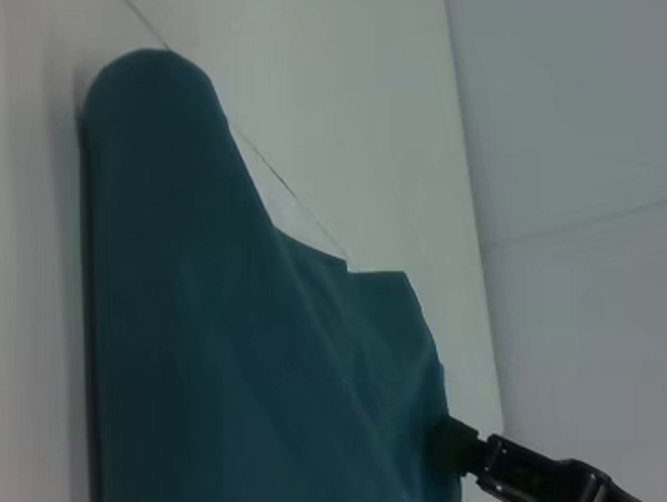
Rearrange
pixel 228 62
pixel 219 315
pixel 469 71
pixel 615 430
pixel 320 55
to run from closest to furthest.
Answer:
pixel 219 315
pixel 228 62
pixel 320 55
pixel 615 430
pixel 469 71

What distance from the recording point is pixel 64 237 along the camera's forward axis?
350 mm

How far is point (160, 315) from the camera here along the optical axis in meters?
0.34

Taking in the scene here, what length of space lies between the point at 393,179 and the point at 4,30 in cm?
45.6

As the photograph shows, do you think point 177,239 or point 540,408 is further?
point 540,408

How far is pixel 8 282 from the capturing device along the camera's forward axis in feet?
1.04

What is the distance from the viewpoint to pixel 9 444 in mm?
300

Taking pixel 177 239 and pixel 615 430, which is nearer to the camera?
pixel 177 239

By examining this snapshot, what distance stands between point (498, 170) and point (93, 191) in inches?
29.03

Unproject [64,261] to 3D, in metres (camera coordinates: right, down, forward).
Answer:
(-0.084, 0.003, 0.347)

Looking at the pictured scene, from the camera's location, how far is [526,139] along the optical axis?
1.06 m

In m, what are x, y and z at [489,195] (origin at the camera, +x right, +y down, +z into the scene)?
(0.149, -0.053, 1.053)

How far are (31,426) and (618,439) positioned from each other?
68.6 cm

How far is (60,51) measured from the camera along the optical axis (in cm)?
37.9

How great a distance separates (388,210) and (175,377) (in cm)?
43.0

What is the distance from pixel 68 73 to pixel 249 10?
8.47 inches

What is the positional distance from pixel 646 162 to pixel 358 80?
35.5 cm

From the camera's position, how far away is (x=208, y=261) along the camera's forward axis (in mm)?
350

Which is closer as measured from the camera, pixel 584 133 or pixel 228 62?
pixel 228 62

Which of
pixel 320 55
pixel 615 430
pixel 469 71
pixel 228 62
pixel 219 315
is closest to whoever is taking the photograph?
pixel 219 315

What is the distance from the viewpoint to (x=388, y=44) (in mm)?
869

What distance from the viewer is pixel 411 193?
824 mm

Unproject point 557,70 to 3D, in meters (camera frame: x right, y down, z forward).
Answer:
(0.216, -0.175, 1.072)
